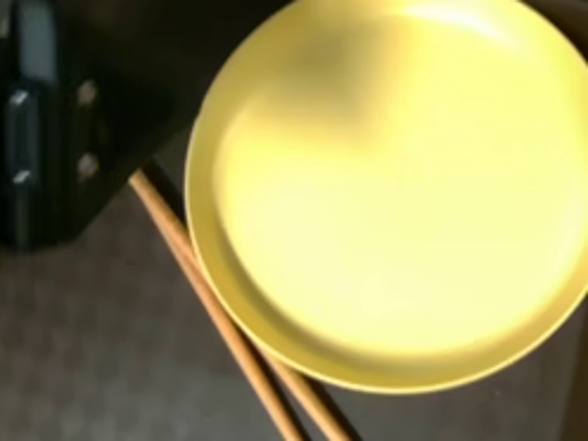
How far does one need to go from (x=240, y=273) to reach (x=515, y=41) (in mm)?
162

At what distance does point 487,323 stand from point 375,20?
5.78 inches

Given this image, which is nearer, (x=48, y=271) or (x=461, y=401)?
(x=461, y=401)

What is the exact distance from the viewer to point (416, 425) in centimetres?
32.6

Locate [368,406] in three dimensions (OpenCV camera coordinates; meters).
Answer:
(0.031, 0.078, 0.332)

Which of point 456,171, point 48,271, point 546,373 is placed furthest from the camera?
point 48,271

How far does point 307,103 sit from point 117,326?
138mm

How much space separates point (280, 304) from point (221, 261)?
33mm

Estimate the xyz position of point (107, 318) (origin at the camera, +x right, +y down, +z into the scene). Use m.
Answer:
(-0.088, 0.046, 0.367)

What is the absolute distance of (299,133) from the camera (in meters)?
0.362

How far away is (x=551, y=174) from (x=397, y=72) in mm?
83

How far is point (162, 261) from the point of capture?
366mm

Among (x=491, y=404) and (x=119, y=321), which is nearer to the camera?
(x=491, y=404)

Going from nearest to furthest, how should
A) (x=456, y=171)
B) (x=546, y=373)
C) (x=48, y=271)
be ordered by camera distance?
(x=546, y=373) → (x=456, y=171) → (x=48, y=271)

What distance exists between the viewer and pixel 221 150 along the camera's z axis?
36.0 centimetres

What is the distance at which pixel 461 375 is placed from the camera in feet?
1.032

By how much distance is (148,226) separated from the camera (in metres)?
0.371

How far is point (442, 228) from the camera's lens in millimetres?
340

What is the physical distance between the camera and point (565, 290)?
1.044ft

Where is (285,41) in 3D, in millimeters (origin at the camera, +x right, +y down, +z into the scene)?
(-4, -85, 358)

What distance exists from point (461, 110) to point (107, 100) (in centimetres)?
18.2

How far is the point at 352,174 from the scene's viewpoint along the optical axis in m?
0.353

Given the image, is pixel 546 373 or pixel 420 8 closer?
pixel 546 373
